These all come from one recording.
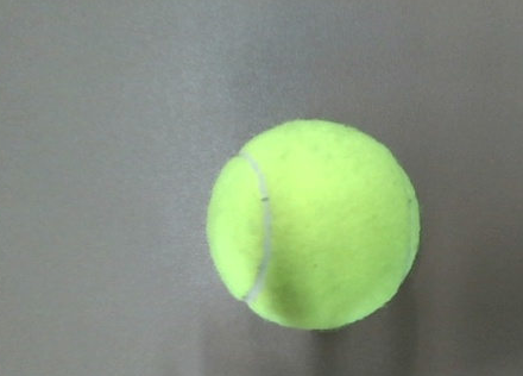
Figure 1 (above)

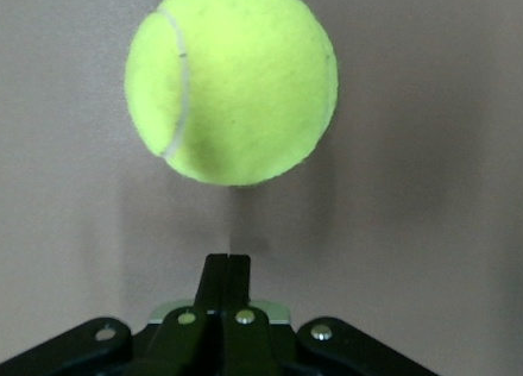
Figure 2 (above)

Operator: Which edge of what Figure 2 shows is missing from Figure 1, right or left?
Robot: Right.
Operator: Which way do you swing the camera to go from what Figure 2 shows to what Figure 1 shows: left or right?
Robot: Left.
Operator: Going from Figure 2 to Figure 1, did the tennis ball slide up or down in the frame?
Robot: Down.
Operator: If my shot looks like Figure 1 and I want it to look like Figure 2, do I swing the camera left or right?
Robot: Right.
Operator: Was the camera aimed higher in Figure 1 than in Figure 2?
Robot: Yes.
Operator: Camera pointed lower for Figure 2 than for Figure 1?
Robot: Yes.
